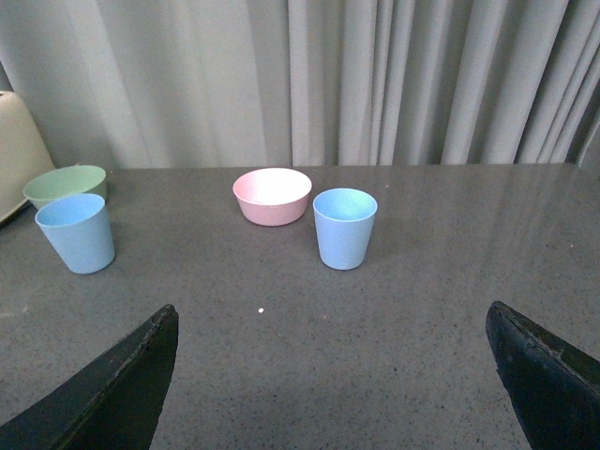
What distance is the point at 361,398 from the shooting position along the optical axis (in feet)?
1.070

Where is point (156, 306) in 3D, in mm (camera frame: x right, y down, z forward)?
(-164, 87, 423)

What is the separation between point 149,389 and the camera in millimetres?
82

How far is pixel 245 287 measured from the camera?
1.474 feet

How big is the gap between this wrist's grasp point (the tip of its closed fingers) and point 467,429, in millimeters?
278

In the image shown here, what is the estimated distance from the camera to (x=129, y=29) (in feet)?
1.998

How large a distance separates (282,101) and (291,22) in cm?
13.4

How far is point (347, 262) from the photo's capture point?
465mm

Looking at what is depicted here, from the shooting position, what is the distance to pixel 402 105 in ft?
2.234

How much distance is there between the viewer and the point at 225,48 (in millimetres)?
623

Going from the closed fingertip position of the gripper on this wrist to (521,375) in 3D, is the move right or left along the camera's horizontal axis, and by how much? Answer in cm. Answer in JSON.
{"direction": "right", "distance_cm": 4.3}

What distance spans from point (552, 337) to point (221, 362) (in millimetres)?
324

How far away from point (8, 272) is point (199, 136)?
0.392m

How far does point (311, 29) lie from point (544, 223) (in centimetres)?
47.1

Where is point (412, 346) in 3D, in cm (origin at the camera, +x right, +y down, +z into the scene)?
(11.2, 11.7, 37.3)

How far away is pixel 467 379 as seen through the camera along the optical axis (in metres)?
0.341

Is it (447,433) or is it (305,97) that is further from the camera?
(305,97)

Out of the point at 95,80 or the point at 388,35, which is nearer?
the point at 388,35

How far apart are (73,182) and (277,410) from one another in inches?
21.90

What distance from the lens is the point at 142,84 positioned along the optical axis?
2.167ft

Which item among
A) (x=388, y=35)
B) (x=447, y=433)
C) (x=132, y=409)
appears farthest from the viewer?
(x=388, y=35)

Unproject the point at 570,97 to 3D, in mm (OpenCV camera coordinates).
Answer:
(475, -233, 649)

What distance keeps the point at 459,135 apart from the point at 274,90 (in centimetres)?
36.3

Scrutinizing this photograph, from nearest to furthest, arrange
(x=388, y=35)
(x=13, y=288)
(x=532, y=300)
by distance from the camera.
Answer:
(x=532, y=300), (x=13, y=288), (x=388, y=35)

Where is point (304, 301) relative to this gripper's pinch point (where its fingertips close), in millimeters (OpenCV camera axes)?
(-3, 60, 328)

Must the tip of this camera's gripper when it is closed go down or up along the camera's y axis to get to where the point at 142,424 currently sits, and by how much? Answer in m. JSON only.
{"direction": "down", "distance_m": 0.020}

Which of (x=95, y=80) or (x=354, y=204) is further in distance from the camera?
(x=95, y=80)
